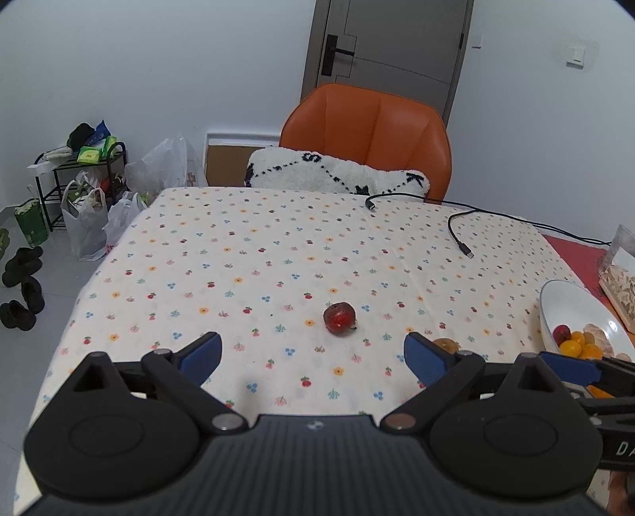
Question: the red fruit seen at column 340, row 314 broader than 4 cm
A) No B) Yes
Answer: A)

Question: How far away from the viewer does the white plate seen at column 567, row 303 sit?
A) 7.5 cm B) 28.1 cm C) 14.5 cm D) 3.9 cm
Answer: B)

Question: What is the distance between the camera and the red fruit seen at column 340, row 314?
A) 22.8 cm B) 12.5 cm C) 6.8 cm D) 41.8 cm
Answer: A)

